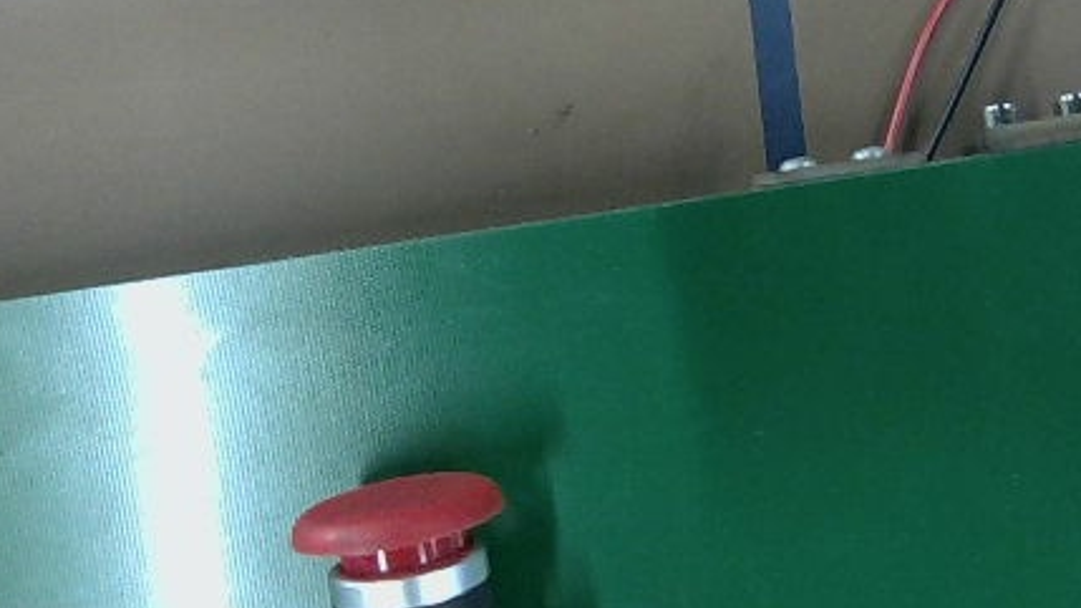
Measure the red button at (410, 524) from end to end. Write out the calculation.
Real size ≈ 3.9 cm
Endpoints: (293, 544), (499, 510)
Size in the image = √((499 - 293)² + (544 - 510)²) = 209 px
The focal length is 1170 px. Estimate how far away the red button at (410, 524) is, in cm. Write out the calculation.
Depth = focal length · real size / size in the image = 1170 · 3.9 / 209 = 21.8 cm
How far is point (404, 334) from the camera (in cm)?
23.6
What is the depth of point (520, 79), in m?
0.30
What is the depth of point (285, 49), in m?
0.30
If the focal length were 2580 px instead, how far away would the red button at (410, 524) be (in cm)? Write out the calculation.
Depth = focal length · real size / size in the image = 2580 · 3.9 / 209 = 48.1 cm
